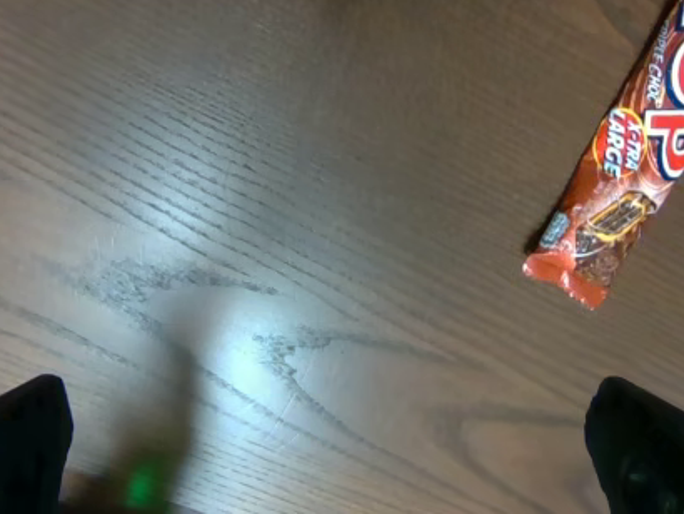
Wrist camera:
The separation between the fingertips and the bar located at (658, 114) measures 22.6 centimeters.
